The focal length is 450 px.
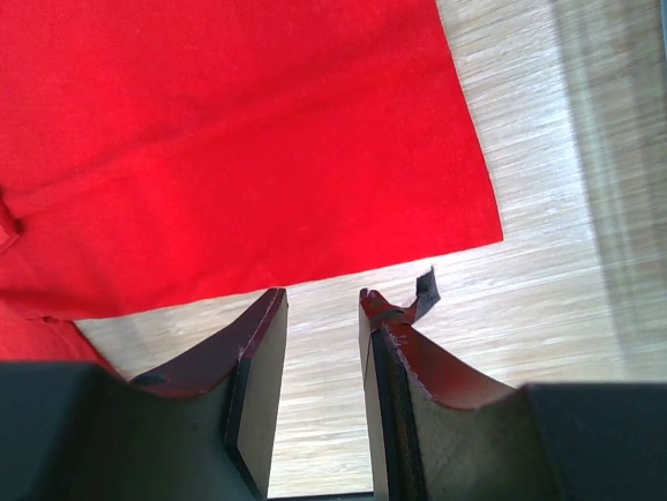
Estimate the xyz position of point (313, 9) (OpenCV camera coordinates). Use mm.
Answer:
(-11, -135, 250)

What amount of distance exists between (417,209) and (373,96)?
74 millimetres

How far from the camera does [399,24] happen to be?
0.244m

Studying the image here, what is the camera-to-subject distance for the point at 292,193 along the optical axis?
0.974 ft

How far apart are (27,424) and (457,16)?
0.263 m

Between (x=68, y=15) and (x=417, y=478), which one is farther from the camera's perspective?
(x=68, y=15)

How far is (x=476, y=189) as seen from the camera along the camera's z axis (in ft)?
0.888

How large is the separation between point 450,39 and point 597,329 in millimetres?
202

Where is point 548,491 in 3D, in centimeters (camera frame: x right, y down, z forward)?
(1.5, 1.7, 3.2)

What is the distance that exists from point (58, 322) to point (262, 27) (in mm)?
305

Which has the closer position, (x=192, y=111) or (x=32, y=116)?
(x=192, y=111)

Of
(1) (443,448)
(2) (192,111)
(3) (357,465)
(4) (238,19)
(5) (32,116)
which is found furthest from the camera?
(3) (357,465)

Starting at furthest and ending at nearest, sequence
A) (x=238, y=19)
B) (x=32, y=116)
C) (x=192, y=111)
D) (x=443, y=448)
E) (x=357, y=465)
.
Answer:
(x=357, y=465), (x=32, y=116), (x=192, y=111), (x=238, y=19), (x=443, y=448)

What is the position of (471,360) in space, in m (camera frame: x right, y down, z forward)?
(0.097, 0.077, 0.319)

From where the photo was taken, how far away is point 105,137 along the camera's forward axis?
0.310 meters

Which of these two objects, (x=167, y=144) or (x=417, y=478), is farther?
(x=167, y=144)

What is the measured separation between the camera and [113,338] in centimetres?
38.6

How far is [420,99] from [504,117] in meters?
0.048

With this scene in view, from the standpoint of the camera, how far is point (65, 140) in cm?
31.7

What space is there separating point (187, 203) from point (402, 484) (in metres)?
0.279

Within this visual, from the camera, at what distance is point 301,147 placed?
0.283 meters

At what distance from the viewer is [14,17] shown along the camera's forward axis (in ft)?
0.944

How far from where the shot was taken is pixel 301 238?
0.309m
